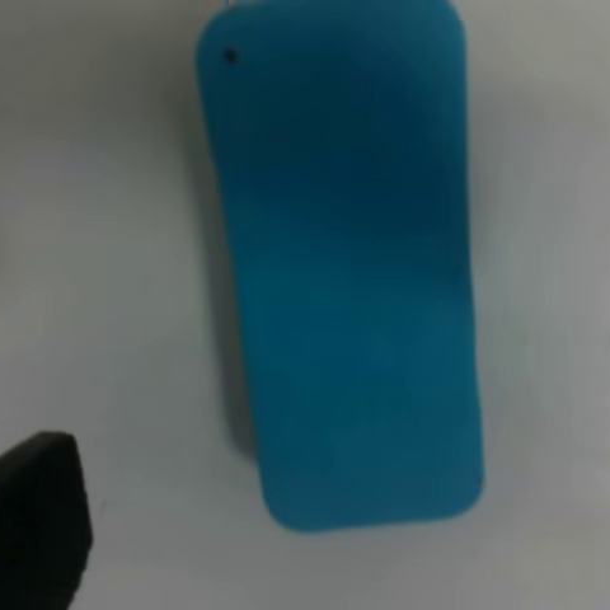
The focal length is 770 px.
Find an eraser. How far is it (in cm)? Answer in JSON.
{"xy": [345, 267], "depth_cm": 15.4}
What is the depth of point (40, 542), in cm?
10.2
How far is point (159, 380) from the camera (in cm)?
16.7
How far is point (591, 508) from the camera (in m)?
0.18
